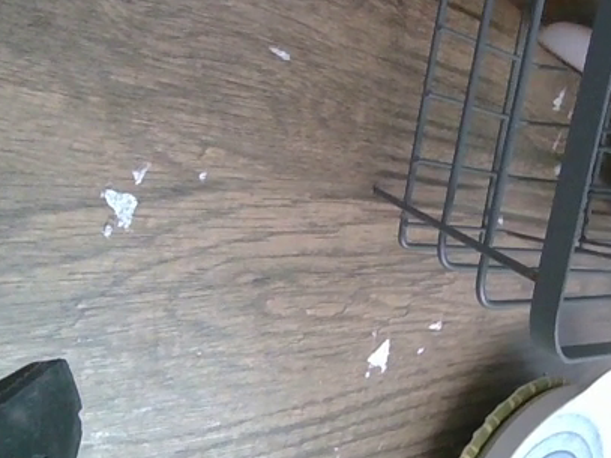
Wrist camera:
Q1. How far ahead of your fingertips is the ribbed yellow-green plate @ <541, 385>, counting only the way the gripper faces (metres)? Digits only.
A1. 0.214

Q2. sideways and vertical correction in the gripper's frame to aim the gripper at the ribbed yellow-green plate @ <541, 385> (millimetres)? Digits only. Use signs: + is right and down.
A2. (+125, +206)

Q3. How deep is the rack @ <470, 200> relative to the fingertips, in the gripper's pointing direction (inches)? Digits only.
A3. 9.0

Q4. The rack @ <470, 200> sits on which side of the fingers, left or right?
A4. right

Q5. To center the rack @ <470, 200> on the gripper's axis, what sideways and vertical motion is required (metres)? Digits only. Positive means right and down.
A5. (+0.071, +0.081)

